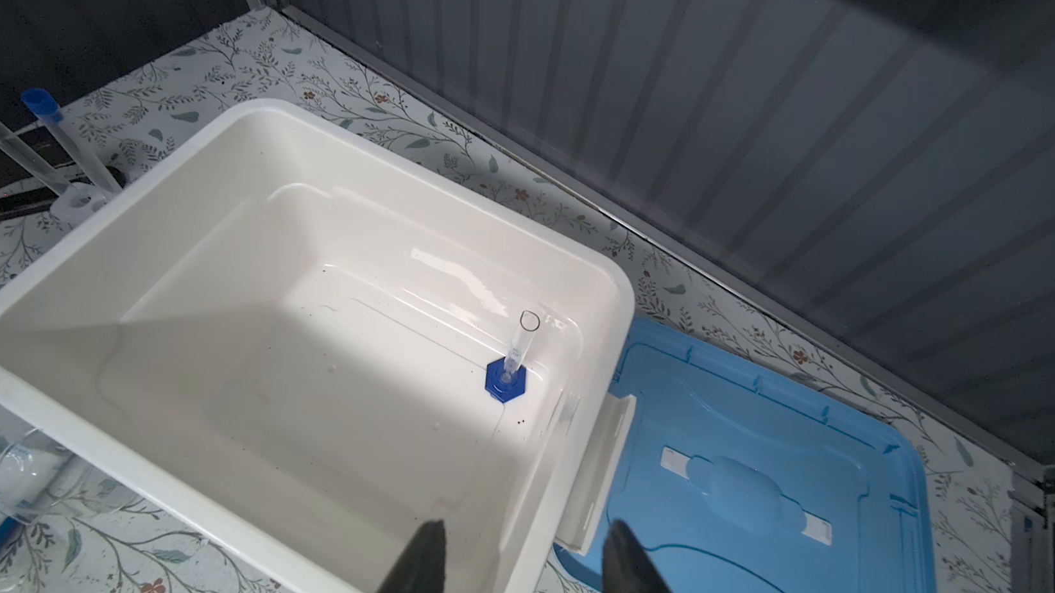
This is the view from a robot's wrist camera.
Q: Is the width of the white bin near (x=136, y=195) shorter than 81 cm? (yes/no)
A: yes
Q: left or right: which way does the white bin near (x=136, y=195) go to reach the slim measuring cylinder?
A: right
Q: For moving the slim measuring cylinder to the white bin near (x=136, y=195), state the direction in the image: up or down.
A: up
